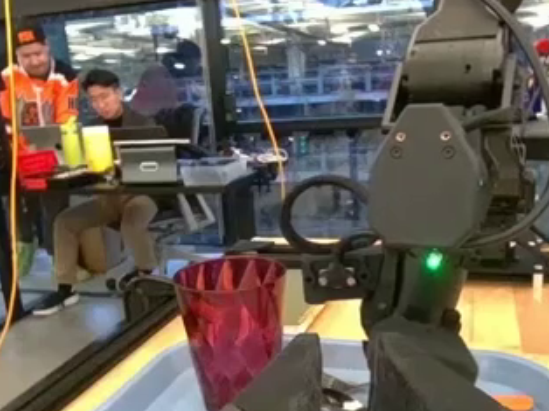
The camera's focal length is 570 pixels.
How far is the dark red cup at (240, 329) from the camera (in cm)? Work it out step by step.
Actual size: about 7.5 cm
Endpoints: (189, 341), (281, 321)
Size in the image = sqrt((281 - 189)^2 + (341 - 321)^2) = 94 px
Distance from the camera = focal length * actual size / size in the image = 570 * 7.5 / 94 = 45.5 cm
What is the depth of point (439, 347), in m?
0.333
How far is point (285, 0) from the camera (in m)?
3.347
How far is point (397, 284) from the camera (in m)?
0.366
